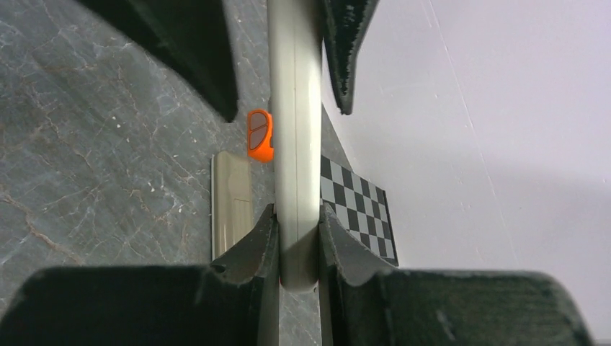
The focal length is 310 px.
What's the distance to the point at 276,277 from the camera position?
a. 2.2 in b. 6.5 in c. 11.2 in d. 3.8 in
d
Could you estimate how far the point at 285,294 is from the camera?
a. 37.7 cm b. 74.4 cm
a
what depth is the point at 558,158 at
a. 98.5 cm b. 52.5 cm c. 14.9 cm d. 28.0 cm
b
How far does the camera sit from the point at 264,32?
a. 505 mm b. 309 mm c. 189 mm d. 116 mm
a
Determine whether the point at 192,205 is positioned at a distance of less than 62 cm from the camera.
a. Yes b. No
a
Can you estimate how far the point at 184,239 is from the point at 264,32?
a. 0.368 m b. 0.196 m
a
